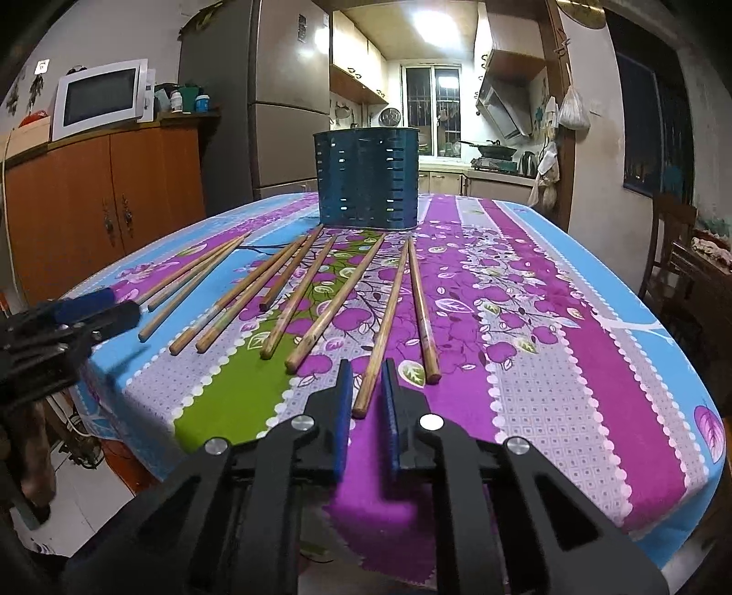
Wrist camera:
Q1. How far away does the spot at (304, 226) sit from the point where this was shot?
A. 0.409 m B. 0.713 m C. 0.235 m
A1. A

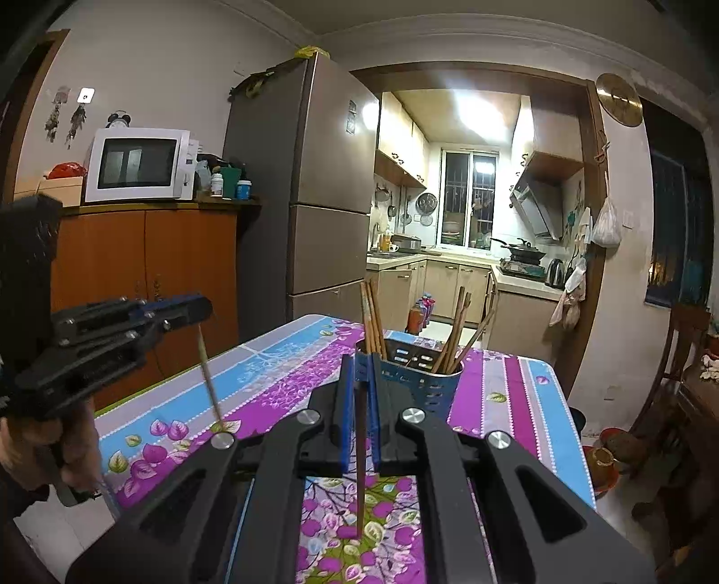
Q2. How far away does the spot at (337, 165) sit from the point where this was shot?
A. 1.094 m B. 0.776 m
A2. A

